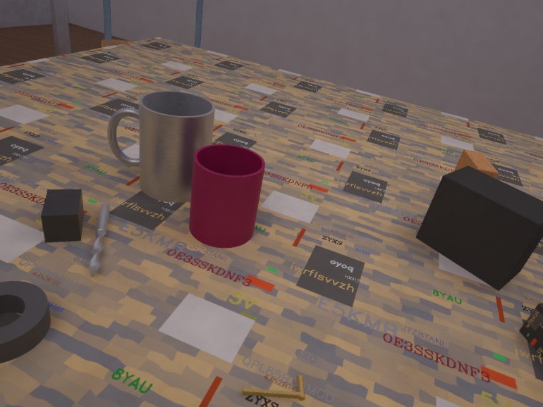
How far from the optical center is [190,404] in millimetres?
274

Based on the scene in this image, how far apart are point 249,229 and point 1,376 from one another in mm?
238

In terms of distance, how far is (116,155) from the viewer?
479mm

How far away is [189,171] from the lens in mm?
460

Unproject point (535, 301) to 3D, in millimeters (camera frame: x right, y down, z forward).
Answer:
(281, 104, 429)

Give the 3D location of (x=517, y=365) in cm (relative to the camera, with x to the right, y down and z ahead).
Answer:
(21.4, 14.1, 35.1)

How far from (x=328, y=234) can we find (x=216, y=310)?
0.177 meters

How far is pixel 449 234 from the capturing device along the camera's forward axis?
0.461 metres

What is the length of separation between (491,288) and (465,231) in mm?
66

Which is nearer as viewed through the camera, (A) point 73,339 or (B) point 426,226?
(A) point 73,339

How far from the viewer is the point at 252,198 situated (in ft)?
1.322

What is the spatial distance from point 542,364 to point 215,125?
21.59 inches

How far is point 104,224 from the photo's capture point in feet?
1.330

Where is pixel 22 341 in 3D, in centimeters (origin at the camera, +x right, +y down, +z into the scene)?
(-17.2, 9.5, 27.9)

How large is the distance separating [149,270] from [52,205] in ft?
0.368

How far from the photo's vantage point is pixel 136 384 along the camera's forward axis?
0.920 ft

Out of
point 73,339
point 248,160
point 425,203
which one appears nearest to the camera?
point 73,339

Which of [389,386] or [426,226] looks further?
[426,226]

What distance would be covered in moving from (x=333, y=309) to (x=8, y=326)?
0.256 meters

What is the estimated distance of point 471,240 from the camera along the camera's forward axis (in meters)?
0.443

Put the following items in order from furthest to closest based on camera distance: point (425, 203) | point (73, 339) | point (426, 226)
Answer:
1. point (425, 203)
2. point (426, 226)
3. point (73, 339)

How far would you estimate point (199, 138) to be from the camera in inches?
17.56
